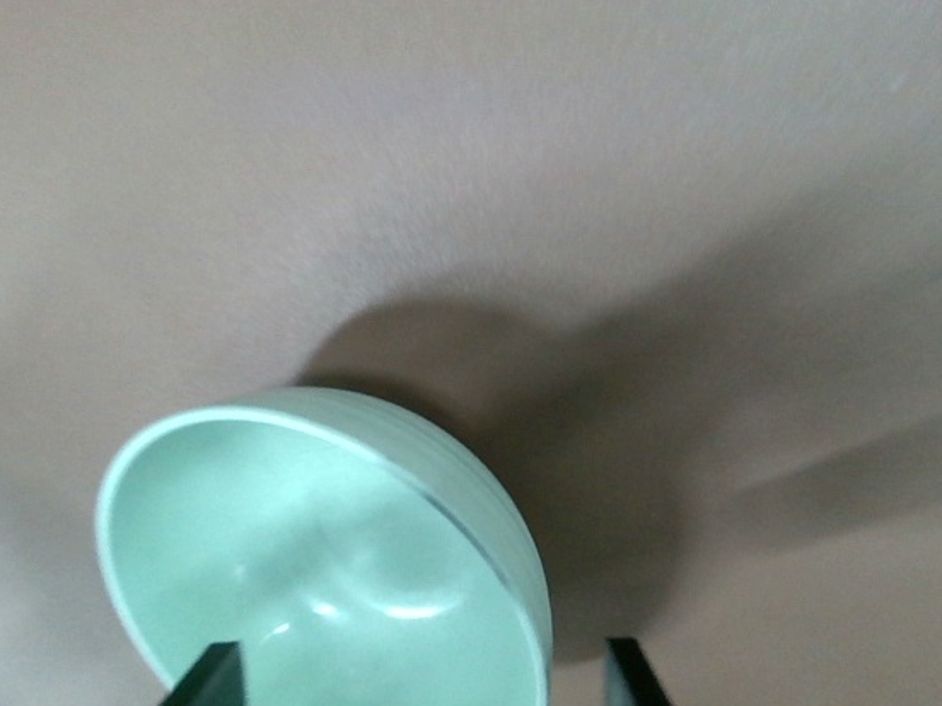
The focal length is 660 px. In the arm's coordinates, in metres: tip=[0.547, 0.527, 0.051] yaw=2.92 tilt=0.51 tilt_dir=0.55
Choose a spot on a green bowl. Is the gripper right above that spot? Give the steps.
Green bowl: pixel (308, 524)
Where the gripper would land: (483, 552)
Offset right in the picture ≈ -0.057 m
Offset up in the picture ≈ 0.002 m
Picture right, in the arm's axes = (cos(yaw), sin(yaw)) = (cos(2.92), sin(2.92)) = (-0.976, 0.220)
Picture up, in the arm's axes = (-sin(yaw), cos(yaw)) = (-0.220, -0.976)
Move = offset right × picture right + offset up × picture up = -0.057 × (-0.976, 0.220) + 0.002 × (-0.220, -0.976) = (0.055, -0.014) m
New position = tip + move = (0.547, 0.527) + (0.055, -0.014) = (0.602, 0.513) m
Distance to move = √(0.055² + (-0.014)²) = 0.057 m
Lined up (within 0.02 m)? 0.057 ≥ 0.02, so no
